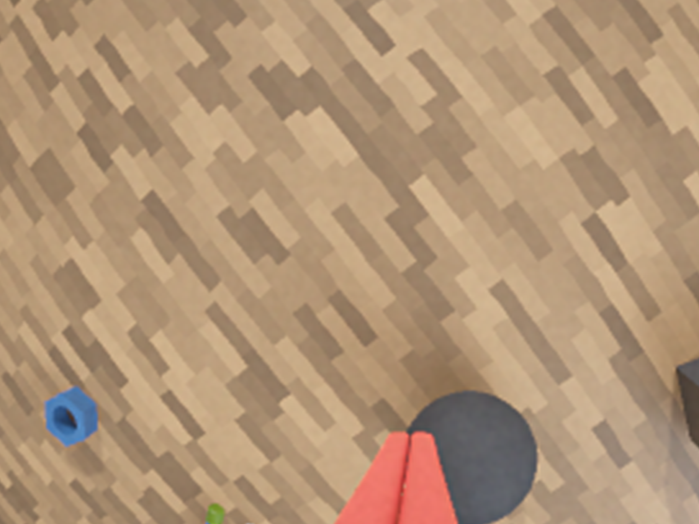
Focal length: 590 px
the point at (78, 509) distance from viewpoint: 0.296 m
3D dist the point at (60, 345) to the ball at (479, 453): 0.217 m
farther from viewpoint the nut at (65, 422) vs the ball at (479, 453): the nut
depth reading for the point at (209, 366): 0.269 m
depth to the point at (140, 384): 0.276 m
